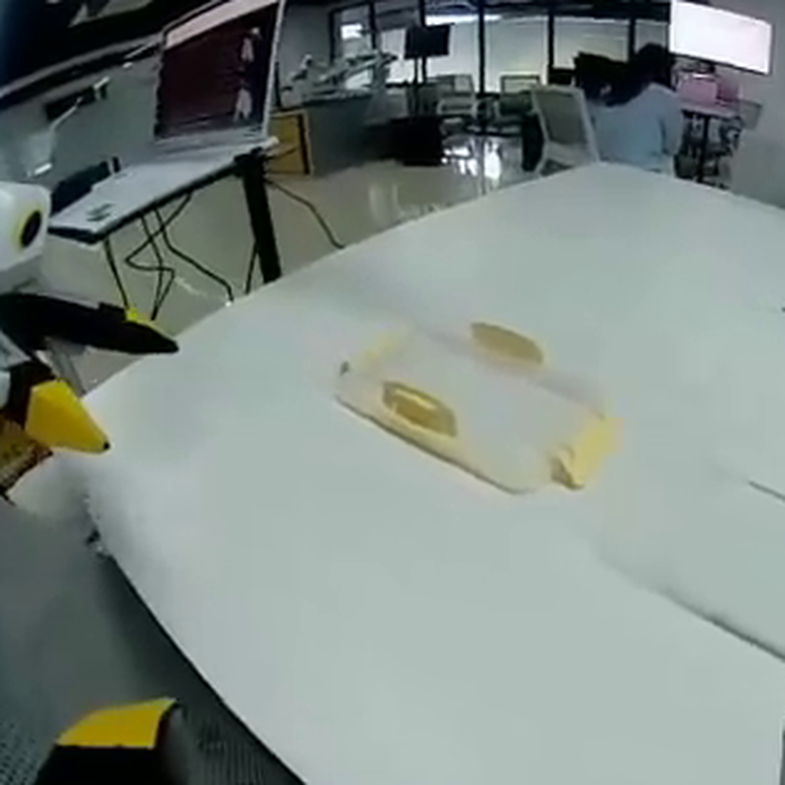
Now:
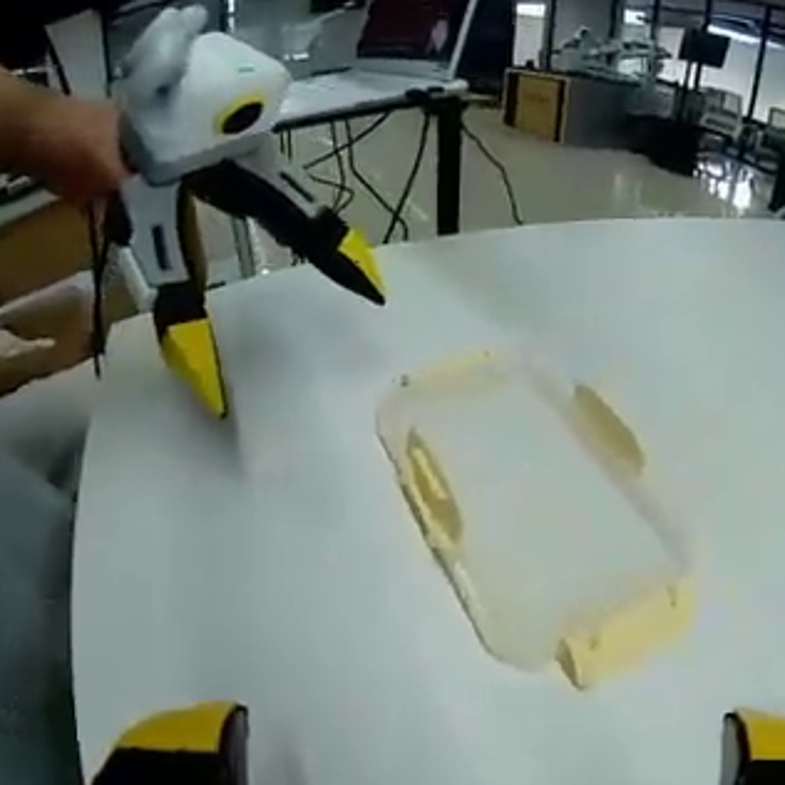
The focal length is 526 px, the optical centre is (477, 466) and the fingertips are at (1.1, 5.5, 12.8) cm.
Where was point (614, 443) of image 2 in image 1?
[514, 353]
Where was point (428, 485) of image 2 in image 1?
[417, 407]
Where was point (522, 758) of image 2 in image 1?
[570, 538]
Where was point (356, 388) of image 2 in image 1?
[306, 385]
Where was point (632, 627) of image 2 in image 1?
[588, 440]
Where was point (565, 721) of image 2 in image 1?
[580, 510]
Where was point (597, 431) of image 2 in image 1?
[496, 351]
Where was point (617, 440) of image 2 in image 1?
[516, 351]
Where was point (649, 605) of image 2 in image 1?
[589, 427]
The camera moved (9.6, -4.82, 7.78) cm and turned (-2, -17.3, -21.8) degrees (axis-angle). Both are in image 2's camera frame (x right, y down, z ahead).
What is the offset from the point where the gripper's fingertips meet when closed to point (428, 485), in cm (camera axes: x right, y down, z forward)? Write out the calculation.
In image 1: (417, 407)
Lens distortion: small
With the camera's turn undone = (417, 407) rotated by (2, 17.3, 21.8) degrees = (604, 399)
Parallax in x = 604 - 428 = 176 px
Pixels from centre = 604 - 477 = 127 px
Depth = (focal length × move right - pixels from centre × move ahead) / parallax = (526 × 9.6 - 127 × 7.78) / 176 = (5049.6 - 988.06) / 176 = 4061.54 / 176 = 23.1 cm
Right of the camera = (x - centre x) × depth / focal length = (428 - 477) × 23.1 / 526 = -2.2 cm
Down from the camera = (y - centre y) × depth / focal length = (485 - 466) × 23.1 / 526 = 0.8 cm
Offset = (right, down, depth) - fingertips = (-2.2, 0.8, 23.1) - (1.1, 5.5, 12.8) = (-3.3, -4.7, 10.3) cm
Between the fingers? no
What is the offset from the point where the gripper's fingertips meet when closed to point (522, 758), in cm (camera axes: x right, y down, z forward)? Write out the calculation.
In image 1: (570, 538)
Lens distortion: noticeable, but triangulation still works here
With the camera's turn undone = (570, 538) rotated by (2, 17.3, 21.8) degrees = (709, 590)
Parallax in x = 709 - 522 = 187 px
Pixels from centre = 709 - 477 = 232 px
Depth = (focal length × move right - pixels from centre × move ahead) / parallax = (526 × 9.6 - 232 × 7.78) / 187 = (5049.6 - 1804.96) / 187 = 3244.64 / 187 = 17.4 cm
Right of the camera ≈ 1.7 cm
Down from the camera ≈ 10.9 cm
Offset = (right, down, depth) - fingertips = (1.7, 10.9, 17.4) - (1.1, 5.5, 12.8) = (0.6, 5.4, 4.6) cm
Between the fingers? no
